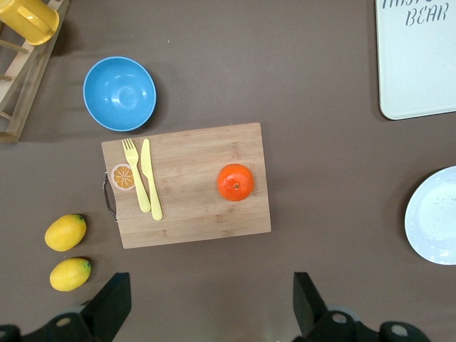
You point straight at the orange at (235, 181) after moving 1.9 cm right and 1.7 cm up.
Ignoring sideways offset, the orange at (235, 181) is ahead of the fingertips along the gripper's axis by 36.0 cm.
